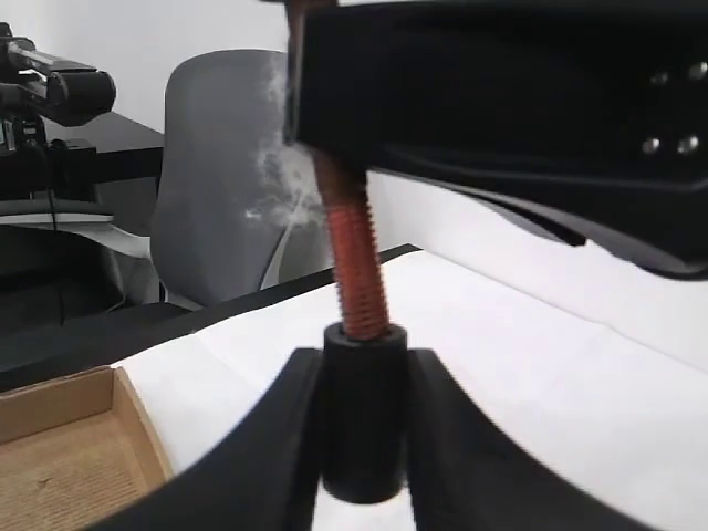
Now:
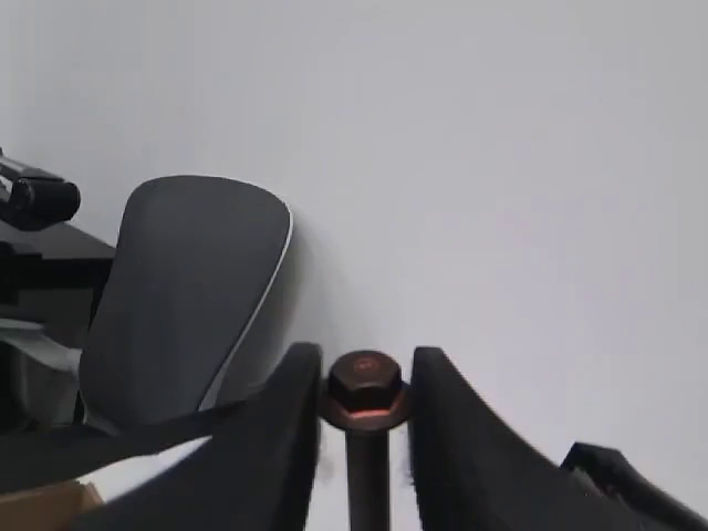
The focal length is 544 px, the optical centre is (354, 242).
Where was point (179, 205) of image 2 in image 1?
[215, 82]
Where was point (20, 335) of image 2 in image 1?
[93, 228]
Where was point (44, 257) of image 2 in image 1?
[98, 151]
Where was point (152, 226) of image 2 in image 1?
[192, 108]
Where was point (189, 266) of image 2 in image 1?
[234, 147]
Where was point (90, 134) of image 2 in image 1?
[120, 15]
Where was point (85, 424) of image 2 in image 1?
[167, 302]
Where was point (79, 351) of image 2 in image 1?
[147, 238]
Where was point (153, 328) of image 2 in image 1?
[209, 212]
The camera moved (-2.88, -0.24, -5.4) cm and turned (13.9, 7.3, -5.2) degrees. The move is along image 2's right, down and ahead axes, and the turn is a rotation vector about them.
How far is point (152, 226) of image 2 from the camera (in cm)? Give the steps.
In image 1: (192, 108)
Lens distortion: small
Corrected for the turn = (192, 108) rotated by (-13.9, -7.3, 5.2) degrees = (127, 222)
Parallax in x = 127 - 152 = -25 px
Pixels from centre = 127 - 354 = -227 px
Depth = (focal length * move right - pixels from centre * move ahead) / parallax = (544 * (-2.88) - (-227) * (-5.4)) / (-25) = (-1566.72 - 1225.8) / (-25) = -2792.52 / (-25) = 111.7 cm
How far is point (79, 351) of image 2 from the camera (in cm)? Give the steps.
In image 1: (147, 238)
Lens distortion: small
Corrected for the turn = (147, 238) rotated by (-13.9, -7.3, 5.2) degrees = (52, 352)
Parallax in x = 52 - 79 = -27 px
Pixels from centre = 52 - 354 = -302 px
Depth = (focal length * move right - pixels from centre * move ahead) / parallax = (544 * (-2.88) - (-302) * (-5.4)) / (-27) = (-1566.72 - 1630.8) / (-27) = -3197.52 / (-27) = 118.4 cm
